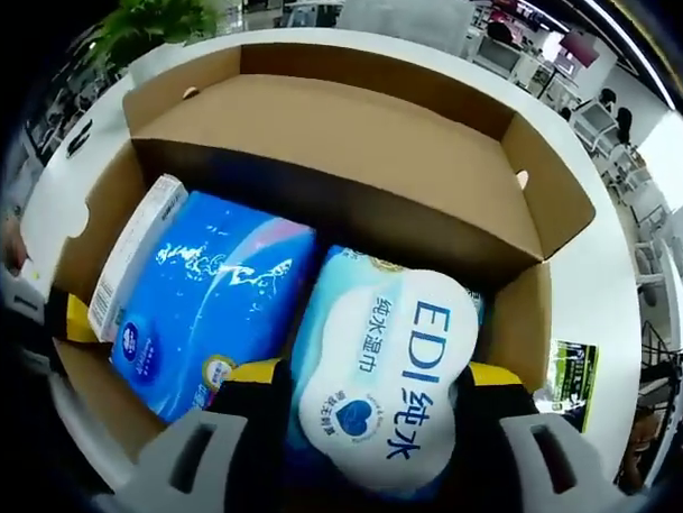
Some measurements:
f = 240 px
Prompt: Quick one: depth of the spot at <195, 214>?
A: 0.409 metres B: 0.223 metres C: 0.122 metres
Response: C: 0.122 metres

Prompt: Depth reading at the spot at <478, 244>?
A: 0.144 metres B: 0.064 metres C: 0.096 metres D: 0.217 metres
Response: C: 0.096 metres

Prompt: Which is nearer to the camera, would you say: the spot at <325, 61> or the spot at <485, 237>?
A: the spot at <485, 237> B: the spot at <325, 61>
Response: A: the spot at <485, 237>

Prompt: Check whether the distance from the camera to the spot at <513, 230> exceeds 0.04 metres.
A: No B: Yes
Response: B: Yes

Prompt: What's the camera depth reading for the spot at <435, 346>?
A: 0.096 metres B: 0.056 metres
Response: A: 0.096 metres

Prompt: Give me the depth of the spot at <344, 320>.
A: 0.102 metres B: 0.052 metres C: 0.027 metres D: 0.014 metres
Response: A: 0.102 metres

